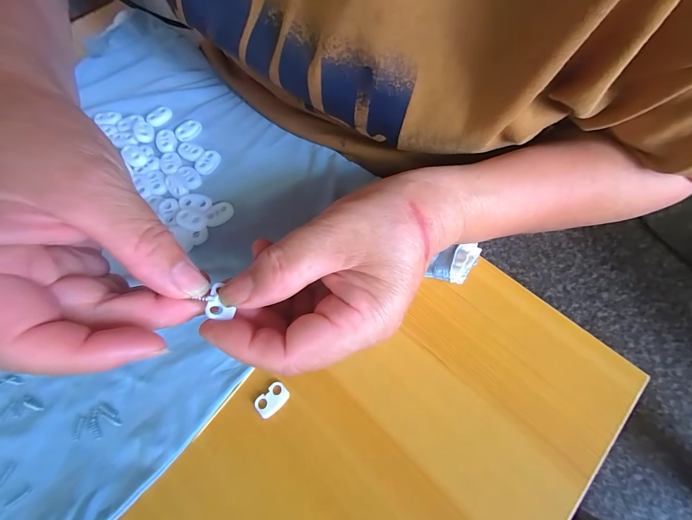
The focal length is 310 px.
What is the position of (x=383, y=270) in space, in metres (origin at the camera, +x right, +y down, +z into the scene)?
(0.016, 0.004, 0.126)

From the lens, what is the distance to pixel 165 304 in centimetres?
12.8

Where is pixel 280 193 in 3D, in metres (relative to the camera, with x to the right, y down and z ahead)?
(-0.048, -0.049, 0.225)

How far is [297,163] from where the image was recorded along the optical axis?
0.238 metres

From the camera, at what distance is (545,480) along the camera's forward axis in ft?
0.488

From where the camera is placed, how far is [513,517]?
0.473ft

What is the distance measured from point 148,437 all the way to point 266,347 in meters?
0.105

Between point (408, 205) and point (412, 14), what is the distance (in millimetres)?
78

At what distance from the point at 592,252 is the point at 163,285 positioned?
932 millimetres

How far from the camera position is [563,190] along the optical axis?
179 mm

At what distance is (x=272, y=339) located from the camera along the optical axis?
12.3 cm

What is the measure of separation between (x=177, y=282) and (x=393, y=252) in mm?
91

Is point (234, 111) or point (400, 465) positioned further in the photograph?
point (234, 111)

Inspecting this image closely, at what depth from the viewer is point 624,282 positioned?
0.734 m

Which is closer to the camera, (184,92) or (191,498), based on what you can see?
(191,498)

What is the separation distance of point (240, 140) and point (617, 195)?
27.1 cm

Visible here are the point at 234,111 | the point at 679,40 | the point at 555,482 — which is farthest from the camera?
the point at 234,111

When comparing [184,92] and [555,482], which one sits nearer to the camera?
[555,482]

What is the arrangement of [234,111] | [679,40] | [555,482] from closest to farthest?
[679,40] < [555,482] < [234,111]

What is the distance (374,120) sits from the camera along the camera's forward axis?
6.83 inches

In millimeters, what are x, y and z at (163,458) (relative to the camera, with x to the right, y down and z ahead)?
(-95, 103, 159)

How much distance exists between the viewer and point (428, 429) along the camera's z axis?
0.161 meters

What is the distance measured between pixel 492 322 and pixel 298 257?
128 mm
